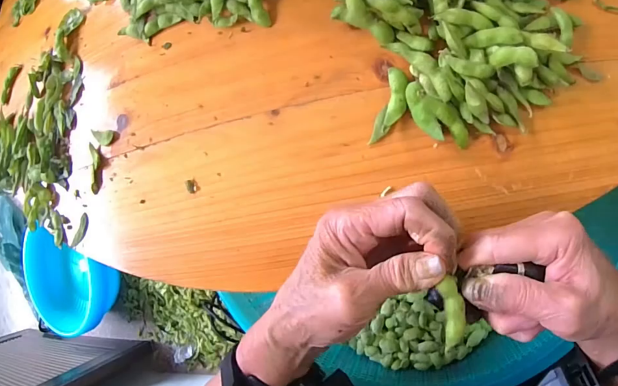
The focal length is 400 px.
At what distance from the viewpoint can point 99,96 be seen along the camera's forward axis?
14.17 inches

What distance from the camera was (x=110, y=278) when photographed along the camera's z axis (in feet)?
3.577

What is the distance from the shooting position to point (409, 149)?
0.276m

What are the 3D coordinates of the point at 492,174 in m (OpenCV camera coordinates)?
(0.128, -0.014, 0.259)

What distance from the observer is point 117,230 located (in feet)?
1.138

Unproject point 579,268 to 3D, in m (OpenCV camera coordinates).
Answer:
(0.145, 0.042, 0.177)

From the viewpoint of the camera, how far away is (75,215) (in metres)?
0.368

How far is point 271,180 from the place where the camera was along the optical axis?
0.303 metres

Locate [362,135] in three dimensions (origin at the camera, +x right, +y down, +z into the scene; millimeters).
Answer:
(38, -41, 286)

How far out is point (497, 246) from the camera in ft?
0.645

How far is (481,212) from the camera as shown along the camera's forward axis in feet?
0.856

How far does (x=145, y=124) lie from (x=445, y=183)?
0.860 feet

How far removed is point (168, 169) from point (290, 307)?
175mm

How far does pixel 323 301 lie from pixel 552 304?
122mm

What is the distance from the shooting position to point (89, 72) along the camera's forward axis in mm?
367

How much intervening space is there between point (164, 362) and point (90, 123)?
1.083 m
